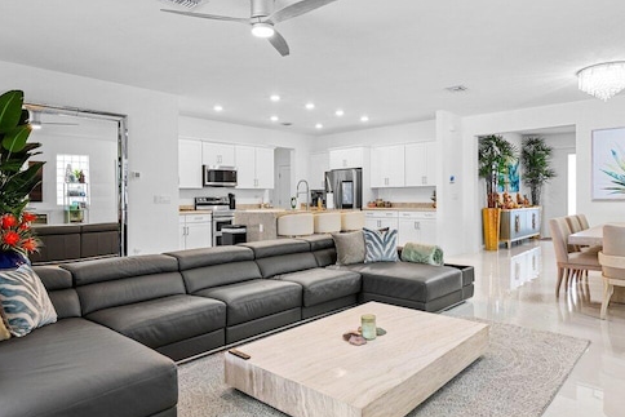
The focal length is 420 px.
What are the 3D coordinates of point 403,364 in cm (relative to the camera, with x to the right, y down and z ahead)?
(48, 83, 222)

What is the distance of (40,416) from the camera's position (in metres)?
1.61

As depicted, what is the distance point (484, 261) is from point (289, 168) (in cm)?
484

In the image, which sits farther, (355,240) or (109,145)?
(109,145)

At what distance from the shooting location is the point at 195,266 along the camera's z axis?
3.57 meters

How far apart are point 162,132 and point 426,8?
4.17m

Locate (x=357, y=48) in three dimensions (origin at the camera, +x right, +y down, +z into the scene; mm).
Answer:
(453, -1615, 4247)

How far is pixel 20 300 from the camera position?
7.87 feet

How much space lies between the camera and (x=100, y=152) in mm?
5580

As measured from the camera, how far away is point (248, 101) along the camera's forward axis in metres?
6.60

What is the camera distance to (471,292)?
4507mm

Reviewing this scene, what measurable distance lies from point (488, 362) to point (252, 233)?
3918 mm

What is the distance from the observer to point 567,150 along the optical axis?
1006 centimetres

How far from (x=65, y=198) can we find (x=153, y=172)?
112 centimetres

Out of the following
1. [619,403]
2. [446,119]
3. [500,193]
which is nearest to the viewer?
[619,403]

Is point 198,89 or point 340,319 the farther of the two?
point 198,89

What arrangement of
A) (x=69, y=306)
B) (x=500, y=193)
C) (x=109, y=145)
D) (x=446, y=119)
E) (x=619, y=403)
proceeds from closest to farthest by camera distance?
(x=619, y=403), (x=69, y=306), (x=109, y=145), (x=446, y=119), (x=500, y=193)

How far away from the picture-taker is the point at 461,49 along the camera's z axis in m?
4.28

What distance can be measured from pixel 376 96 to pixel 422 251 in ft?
9.07

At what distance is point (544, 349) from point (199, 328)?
252 centimetres

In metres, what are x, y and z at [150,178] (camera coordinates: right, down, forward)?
(-2.26, -0.41, 5.97)

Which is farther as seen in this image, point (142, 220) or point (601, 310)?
point (142, 220)

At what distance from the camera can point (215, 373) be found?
2762 millimetres
